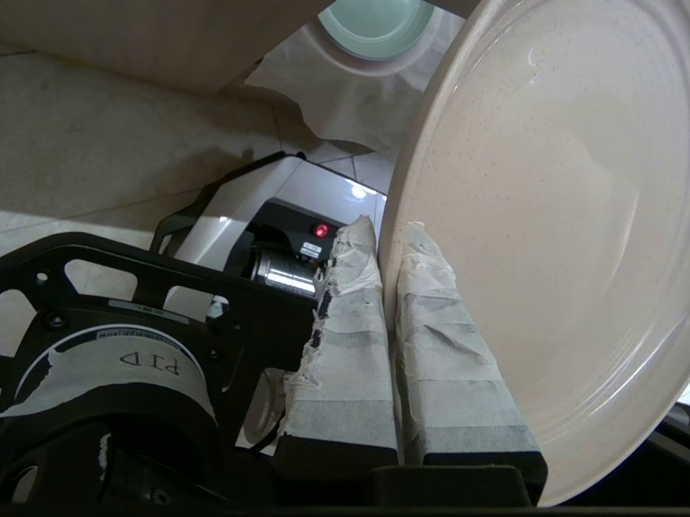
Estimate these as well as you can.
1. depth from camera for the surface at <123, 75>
95.6cm
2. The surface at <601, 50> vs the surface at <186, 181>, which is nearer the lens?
the surface at <601, 50>
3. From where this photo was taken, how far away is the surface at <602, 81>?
17.0cm
